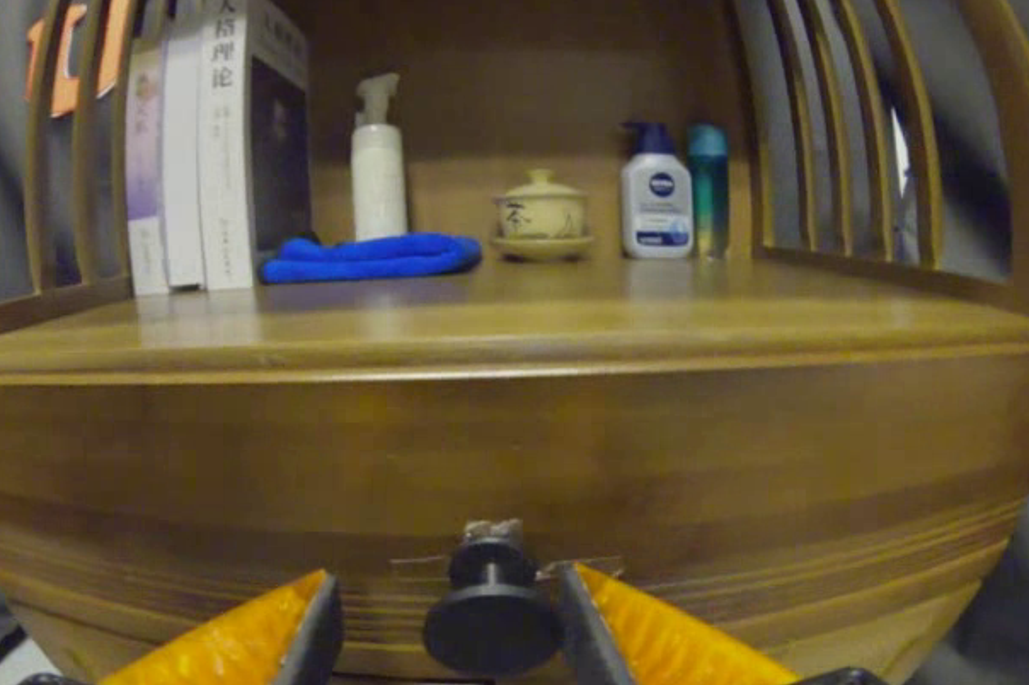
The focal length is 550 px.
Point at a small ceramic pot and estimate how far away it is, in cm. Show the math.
Position in the image: (544, 207)
Endpoints: (498, 204), (585, 204)
Apparent size = 585 - 498 = 87 px
Real size ≈ 6.7 cm
Depth = focal length · real size / apparent size = 550 · 6.7 / 87 = 42.4 cm
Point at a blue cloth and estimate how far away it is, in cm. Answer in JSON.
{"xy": [414, 254], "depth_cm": 35.2}
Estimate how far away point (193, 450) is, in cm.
15.3
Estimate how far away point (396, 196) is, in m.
0.43
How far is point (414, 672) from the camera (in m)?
0.17
